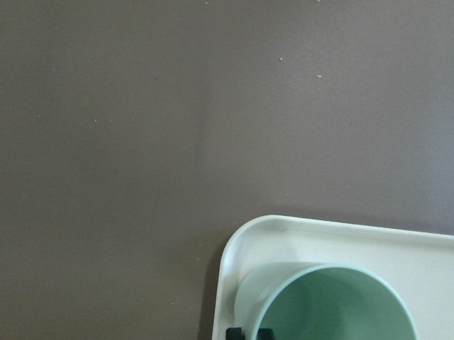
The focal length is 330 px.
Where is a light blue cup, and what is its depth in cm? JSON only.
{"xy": [308, 301], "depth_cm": 21.3}
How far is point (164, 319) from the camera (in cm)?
20.4
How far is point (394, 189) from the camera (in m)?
0.24
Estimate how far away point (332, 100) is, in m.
0.24
